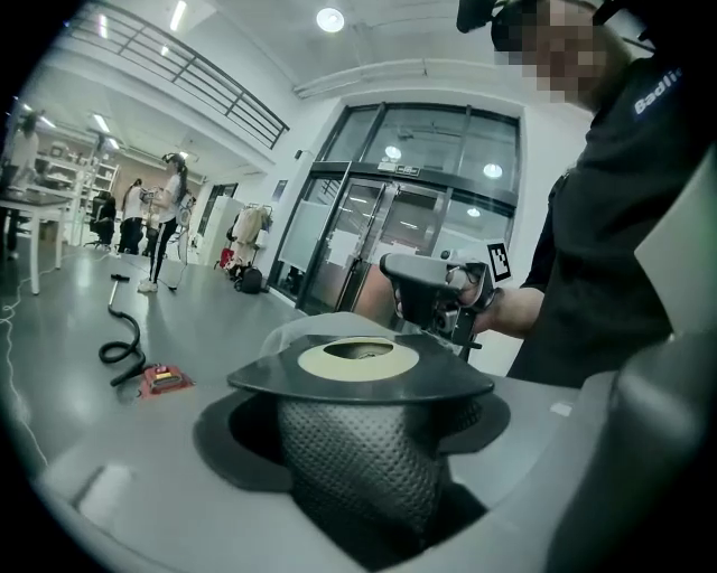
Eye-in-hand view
Which object, the spot at pixel (238, 275) or the spot at pixel (494, 166), has more distance to the camera?
the spot at pixel (238, 275)
In this picture, how far from the camera is the spot at pixel (313, 159) (feet)?
roughly 9.4 ft
Give the 3D distance separating the spot at pixel (494, 166) and the spot at pixel (496, 212). (in feet)
roughly 2.7 ft
Estimate the camera's range to the spot at pixel (380, 291). (in feet)
roughly 7.4 ft
How far are the spot at pixel (418, 198) and the spot at pixel (313, 159) from each other (feet)?
roughly 7.4 ft
Guess how far the spot at pixel (418, 198) is from the lens. (in feet)
roughly 7.0 ft
What is the distance between the camera and the spot at pixel (496, 212) (feet)?
roughly 5.7 ft
Taking depth into account, what's the distance between the spot at pixel (416, 190) and the spot at pixel (380, 291) (feet)?
roughly 4.9 ft
